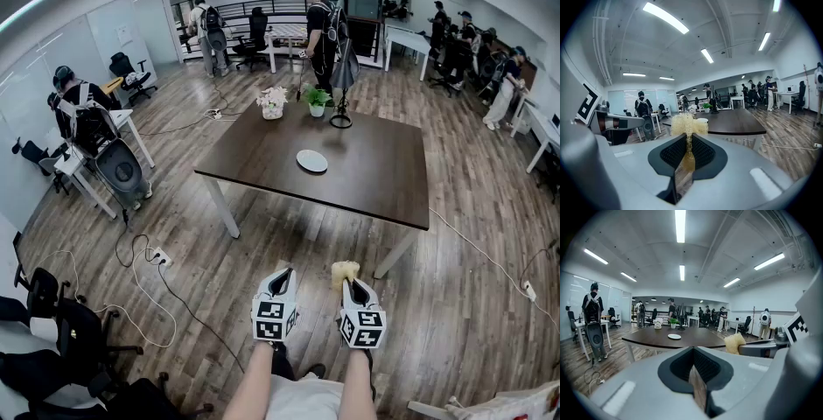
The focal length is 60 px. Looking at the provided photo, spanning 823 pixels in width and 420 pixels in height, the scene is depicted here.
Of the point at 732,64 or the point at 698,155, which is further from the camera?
the point at 732,64

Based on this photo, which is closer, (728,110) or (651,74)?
(728,110)

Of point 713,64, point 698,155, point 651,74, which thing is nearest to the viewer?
point 698,155

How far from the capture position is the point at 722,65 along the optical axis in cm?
331.0

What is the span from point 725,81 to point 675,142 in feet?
17.798

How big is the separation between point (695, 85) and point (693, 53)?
7.378 feet

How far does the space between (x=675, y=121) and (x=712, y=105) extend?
1.084 m

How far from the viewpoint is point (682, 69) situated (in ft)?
14.741

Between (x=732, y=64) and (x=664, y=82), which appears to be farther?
(x=664, y=82)

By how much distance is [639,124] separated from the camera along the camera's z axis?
13.5cm

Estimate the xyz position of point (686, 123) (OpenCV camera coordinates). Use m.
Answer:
(-0.008, 0.036, 0.110)

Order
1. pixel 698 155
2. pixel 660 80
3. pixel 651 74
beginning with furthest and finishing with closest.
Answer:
pixel 660 80 → pixel 651 74 → pixel 698 155

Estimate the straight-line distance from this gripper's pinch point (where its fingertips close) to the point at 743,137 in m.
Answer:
0.484

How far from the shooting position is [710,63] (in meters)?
3.614

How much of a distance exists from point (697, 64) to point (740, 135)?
467.2 cm

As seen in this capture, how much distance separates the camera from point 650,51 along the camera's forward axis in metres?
2.167

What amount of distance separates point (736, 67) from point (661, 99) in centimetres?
566.4

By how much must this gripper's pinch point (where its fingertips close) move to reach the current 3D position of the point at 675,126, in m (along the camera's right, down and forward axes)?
(-0.025, -0.005, 0.015)

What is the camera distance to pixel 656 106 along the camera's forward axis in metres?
4.321

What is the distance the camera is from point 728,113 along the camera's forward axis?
0.869 meters

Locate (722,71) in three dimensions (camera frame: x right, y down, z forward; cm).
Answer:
(198.9, -197.9, 342.5)

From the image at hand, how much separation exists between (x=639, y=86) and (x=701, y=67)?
4.491 meters

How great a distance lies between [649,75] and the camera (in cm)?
393.1

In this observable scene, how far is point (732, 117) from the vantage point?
64.8 centimetres

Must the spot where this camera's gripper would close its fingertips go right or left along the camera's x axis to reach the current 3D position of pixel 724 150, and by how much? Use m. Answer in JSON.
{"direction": "right", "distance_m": 0.042}

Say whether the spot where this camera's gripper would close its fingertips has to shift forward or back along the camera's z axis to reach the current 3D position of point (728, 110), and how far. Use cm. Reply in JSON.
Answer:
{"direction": "forward", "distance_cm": 92.1}

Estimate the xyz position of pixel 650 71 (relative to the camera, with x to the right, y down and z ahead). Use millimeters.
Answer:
(-2834, -2225, 3613)
